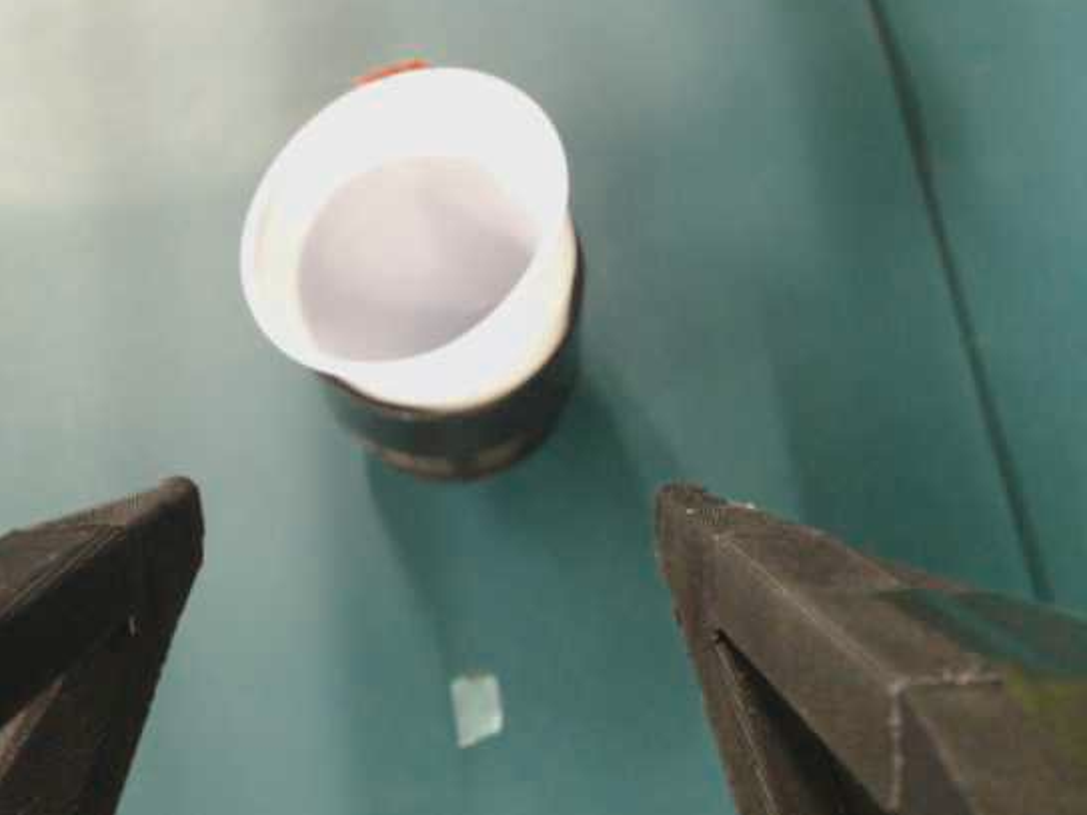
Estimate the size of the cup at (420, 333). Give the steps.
Real span ≈ 10.0 cm
Edges: (384, 80), (441, 476)
Span in pixels = √((441 - 384)² + (476 - 80)²) = 400 px
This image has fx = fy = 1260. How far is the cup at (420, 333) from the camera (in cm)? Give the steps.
Depth = focal length × real span / span in pixels = 1260 × 10.0 / 400 = 31.5 cm
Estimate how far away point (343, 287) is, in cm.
30.8
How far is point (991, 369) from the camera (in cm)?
34.7
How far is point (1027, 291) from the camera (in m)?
0.353
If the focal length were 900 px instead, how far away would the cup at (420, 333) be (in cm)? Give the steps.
Depth = focal length × real span / span in pixels = 900 × 10.0 / 400 = 22.5 cm
